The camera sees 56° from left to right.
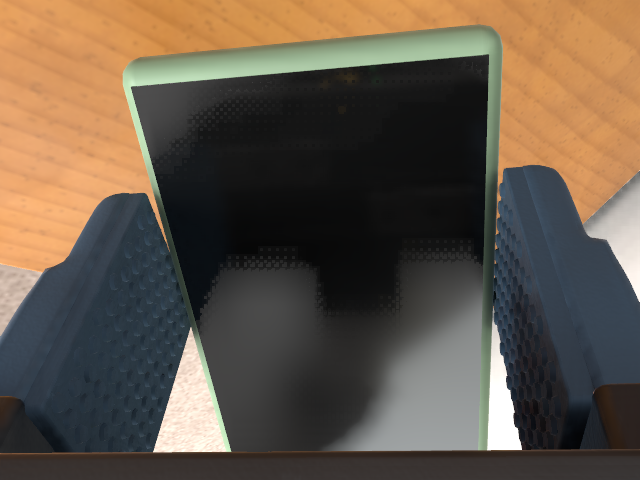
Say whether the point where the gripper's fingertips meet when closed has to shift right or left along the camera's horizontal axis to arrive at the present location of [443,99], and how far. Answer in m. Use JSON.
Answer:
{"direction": "right", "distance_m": 0.020}

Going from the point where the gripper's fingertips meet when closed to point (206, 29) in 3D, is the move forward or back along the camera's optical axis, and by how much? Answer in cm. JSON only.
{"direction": "forward", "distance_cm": 4.5}

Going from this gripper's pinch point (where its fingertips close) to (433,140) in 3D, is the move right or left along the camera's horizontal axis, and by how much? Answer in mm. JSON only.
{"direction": "right", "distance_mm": 19}

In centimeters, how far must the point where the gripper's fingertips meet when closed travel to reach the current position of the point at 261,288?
1.7

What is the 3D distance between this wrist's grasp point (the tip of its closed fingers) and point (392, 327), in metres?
0.02

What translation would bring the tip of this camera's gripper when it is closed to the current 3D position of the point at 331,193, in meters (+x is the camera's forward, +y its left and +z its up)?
(-0.013, 0.000, 0.011)

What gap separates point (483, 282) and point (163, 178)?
0.07 meters

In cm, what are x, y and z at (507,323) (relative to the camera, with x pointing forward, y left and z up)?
(11.9, -3.7, -1.6)

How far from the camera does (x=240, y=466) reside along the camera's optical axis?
6.6 centimetres

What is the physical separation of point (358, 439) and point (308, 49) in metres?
0.10

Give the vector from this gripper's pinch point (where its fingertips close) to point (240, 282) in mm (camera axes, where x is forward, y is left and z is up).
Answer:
(0, 19, -7)

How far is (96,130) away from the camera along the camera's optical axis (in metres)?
0.18

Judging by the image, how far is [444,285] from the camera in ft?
0.42

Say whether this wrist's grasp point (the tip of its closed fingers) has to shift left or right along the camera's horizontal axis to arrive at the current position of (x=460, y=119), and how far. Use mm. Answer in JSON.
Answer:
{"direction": "right", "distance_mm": 23}

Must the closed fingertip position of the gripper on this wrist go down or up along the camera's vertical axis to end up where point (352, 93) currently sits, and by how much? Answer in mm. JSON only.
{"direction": "up", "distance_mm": 28}

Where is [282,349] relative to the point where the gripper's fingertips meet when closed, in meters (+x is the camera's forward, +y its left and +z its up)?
(0.009, 0.011, -0.023)

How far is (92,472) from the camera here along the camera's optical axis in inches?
2.68

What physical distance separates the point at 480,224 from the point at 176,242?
63mm

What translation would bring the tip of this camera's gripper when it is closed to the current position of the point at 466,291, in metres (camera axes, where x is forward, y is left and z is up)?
(-0.004, -0.029, -0.009)

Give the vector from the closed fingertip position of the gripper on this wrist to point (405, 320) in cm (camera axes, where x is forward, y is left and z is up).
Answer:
(0.2, -1.7, -1.6)
